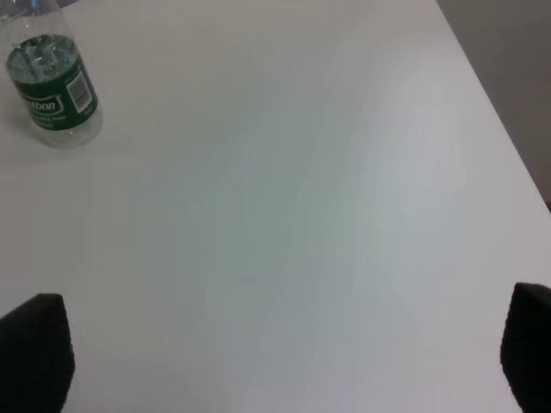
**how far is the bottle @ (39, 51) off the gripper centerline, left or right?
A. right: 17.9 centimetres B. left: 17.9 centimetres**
B

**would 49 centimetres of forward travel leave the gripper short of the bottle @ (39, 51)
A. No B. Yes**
A

